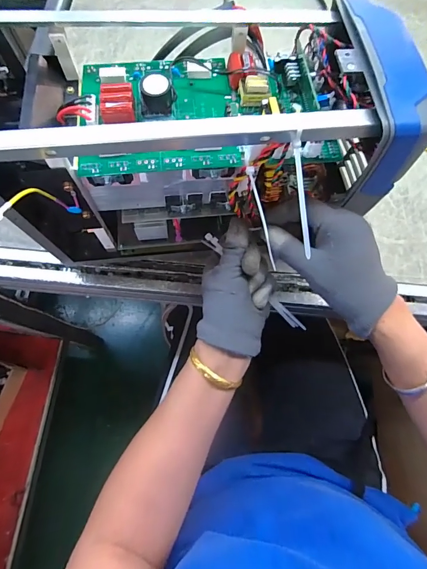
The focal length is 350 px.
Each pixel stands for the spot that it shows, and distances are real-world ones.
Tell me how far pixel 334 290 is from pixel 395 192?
0.28 metres

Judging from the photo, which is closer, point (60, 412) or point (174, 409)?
point (174, 409)

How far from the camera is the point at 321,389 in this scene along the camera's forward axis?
24.15 inches

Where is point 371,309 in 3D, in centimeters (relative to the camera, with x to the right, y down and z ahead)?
(14.2, 2.0, 31.9)

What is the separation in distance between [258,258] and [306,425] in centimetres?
34.9

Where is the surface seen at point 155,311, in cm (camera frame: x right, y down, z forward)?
(-20.5, 8.5, 123.2)

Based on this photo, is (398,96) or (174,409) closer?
(398,96)

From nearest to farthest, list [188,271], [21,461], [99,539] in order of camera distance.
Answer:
[99,539] → [188,271] → [21,461]

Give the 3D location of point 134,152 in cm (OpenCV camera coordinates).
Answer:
(-6.7, -11.2, 27.8)

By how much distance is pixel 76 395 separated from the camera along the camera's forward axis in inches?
45.89

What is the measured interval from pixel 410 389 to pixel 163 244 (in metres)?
0.30

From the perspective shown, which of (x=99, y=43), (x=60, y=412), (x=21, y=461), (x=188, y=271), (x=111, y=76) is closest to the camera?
(x=111, y=76)

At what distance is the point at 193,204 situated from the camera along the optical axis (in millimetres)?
352

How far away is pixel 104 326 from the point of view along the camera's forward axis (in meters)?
1.18

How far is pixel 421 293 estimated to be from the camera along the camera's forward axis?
0.47 metres

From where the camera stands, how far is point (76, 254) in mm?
442

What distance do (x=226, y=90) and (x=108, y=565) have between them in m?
0.42

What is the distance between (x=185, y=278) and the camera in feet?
1.51

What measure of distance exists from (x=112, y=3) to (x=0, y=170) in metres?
0.54

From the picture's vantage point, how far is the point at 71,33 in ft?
1.85

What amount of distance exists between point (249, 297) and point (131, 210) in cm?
15.5

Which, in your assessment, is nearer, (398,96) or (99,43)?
(398,96)

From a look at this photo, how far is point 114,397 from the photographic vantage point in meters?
1.23
